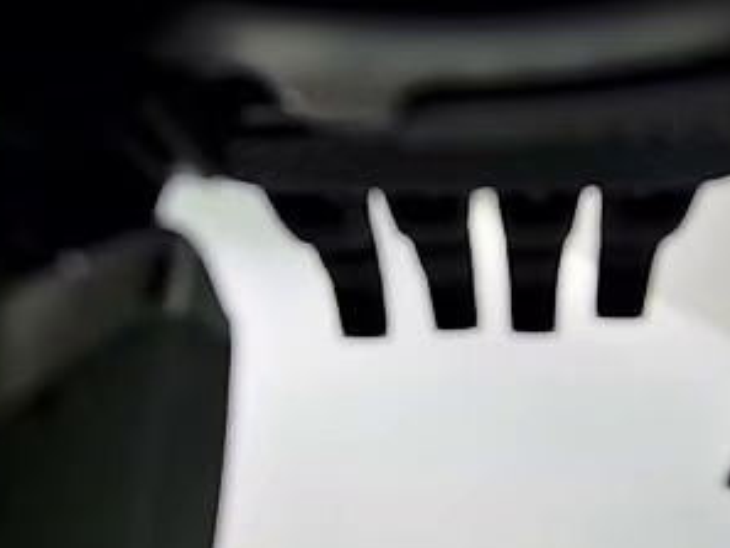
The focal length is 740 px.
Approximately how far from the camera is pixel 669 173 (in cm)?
7.4

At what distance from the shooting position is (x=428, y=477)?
913 millimetres

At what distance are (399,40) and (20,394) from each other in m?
0.041

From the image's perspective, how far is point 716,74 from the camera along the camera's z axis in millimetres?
55

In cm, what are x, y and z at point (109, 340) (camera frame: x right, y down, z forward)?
(-2.2, 0.6, 7.2)

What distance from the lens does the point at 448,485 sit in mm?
909

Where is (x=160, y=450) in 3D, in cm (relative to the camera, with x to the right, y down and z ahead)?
(-2.0, 1.8, 7.9)

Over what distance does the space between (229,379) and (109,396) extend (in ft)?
0.061

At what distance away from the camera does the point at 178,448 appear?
81 mm

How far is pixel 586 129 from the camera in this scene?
65 millimetres

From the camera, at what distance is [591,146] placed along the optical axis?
6.8 cm

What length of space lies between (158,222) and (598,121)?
4.2 centimetres

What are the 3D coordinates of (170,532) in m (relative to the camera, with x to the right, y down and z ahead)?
(-0.020, 0.028, 0.083)

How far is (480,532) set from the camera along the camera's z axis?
2.876ft

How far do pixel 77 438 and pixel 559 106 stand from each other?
51 mm

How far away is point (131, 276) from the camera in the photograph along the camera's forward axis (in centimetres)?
7.4
